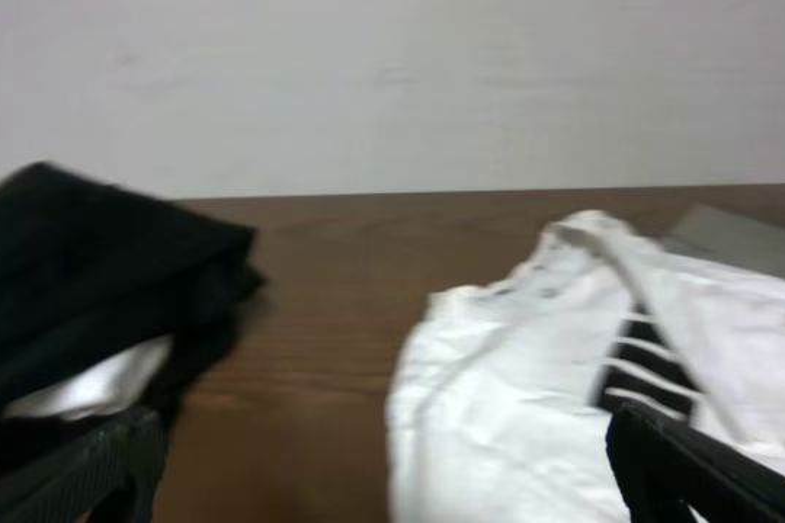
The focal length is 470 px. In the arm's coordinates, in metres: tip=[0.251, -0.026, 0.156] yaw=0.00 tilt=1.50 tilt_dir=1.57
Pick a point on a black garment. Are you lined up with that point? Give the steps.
Black garment: pixel (73, 269)
Going straight down, the gripper lands: below the image
Offset right in the image ≈ -0.184 m
Offset up in the image ≈ 0.173 m
Image right, in the arm's axes = (cos(yaw), sin(yaw)) = (cos(0.00), sin(0.00)) = (1.000, 0.000)
Image up, in the arm's axes = (-sin(yaw), cos(yaw)) = (0.000, 1.000)
Move = offset right × image right + offset up × image up = -0.184 × (1.000, 0.000) + 0.173 × (0.000, 1.000) = (-0.184, 0.173) m
Target = tip + move = (0.251, -0.026) + (-0.184, 0.173) = (0.067, 0.147) m
Distance to move = √((-0.184)² + 0.173²) = 0.253 m
Lined up (within 0.02 m)? 0.253 ≥ 0.02, so no
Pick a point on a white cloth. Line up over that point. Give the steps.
White cloth: pixel (102, 391)
Going straight down, the gripper lands: below the image
Offset right in the image ≈ -0.140 m
Offset up in the image ≈ 0.106 m
Image right, in the arm's axes = (cos(yaw), sin(yaw)) = (cos(0.00), sin(0.00)) = (1.000, 0.000)
Image up, in the arm's axes = (-sin(yaw), cos(yaw)) = (0.000, 1.000)
Move = offset right × image right + offset up × image up = -0.140 × (1.000, 0.000) + 0.106 × (0.000, 1.000) = (-0.140, 0.106) m
Target = tip + move = (0.251, -0.026) + (-0.140, 0.106) = (0.111, 0.080) m
Distance to move = √((-0.140)² + 0.106²) = 0.176 m
Lined up to begin with (within 0.02 m)? 0.176 ≥ 0.02, so no
